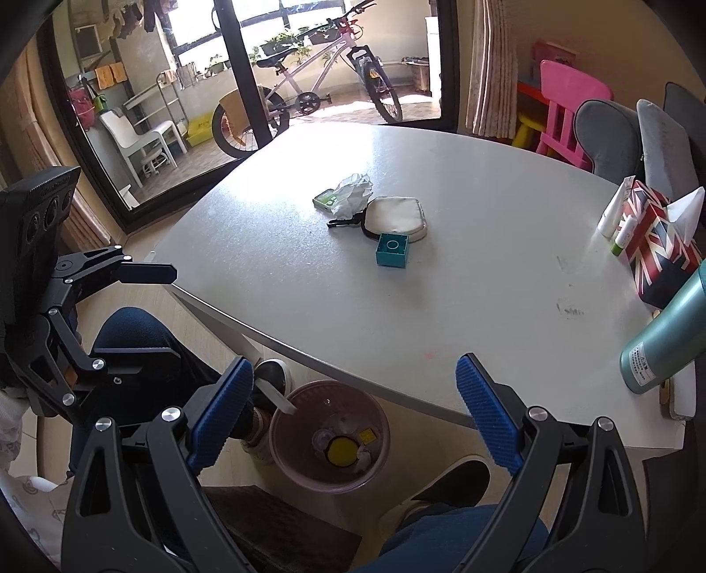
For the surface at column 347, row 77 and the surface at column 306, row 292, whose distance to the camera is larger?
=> the surface at column 347, row 77
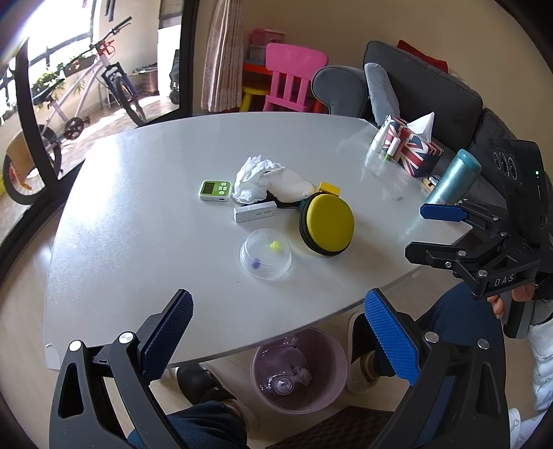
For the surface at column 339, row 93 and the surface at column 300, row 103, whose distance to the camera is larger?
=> the surface at column 300, row 103
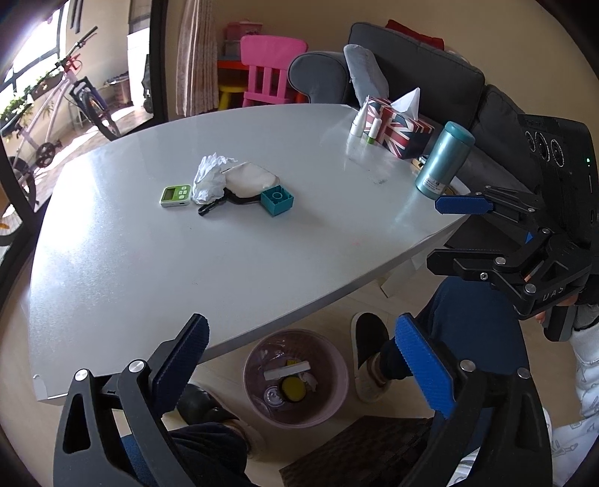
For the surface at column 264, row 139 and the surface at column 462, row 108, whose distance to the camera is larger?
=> the surface at column 462, row 108
